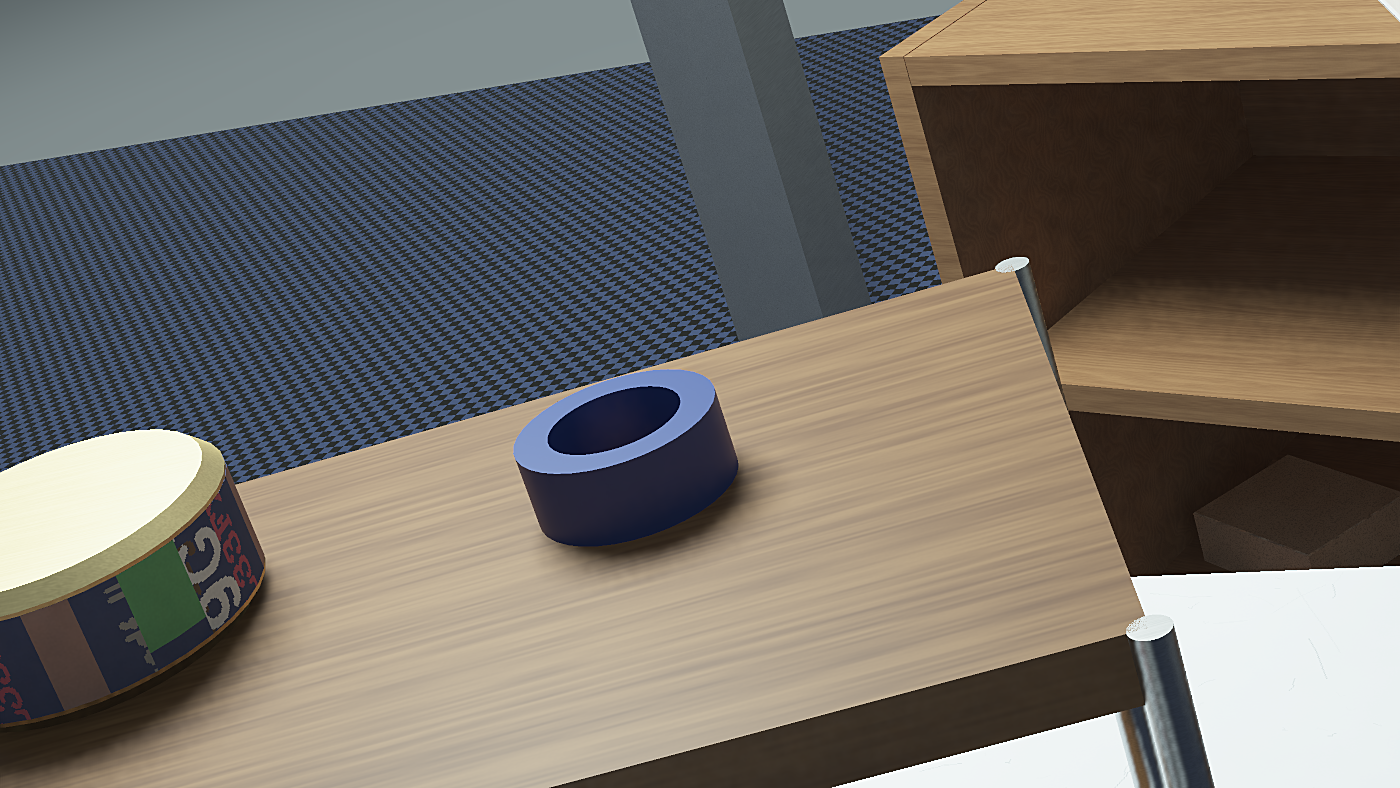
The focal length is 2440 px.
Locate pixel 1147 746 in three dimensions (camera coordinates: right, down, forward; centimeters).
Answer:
(12.4, 9.8, 67.5)

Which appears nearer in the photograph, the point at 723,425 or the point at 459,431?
the point at 723,425

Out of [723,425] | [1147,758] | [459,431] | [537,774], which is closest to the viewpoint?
[537,774]

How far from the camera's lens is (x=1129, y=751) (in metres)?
0.677

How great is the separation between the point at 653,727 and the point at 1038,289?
99.7 centimetres

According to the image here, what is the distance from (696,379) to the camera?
1.853 feet

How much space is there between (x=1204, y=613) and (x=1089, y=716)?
0.465m

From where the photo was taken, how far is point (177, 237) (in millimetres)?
5132

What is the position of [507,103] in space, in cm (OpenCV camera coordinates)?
(-41.9, -63.3, 530.9)

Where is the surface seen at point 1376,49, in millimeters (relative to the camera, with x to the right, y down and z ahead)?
(315, -161, 1137)

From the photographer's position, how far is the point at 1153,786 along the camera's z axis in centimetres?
68.0

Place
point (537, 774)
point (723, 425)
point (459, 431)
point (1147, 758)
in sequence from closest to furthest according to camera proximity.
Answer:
1. point (537, 774)
2. point (723, 425)
3. point (459, 431)
4. point (1147, 758)

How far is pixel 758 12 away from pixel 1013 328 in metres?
2.566

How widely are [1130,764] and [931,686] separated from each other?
0.800 ft

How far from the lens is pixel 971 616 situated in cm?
47.1

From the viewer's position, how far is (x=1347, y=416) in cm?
125.5

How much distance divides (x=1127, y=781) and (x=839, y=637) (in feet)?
1.235

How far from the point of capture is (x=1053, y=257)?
4.738 ft

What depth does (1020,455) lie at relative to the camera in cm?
52.5

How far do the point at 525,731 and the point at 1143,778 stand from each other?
0.256m

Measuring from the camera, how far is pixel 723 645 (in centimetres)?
48.9

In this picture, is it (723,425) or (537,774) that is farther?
(723,425)

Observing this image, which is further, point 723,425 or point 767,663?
point 723,425
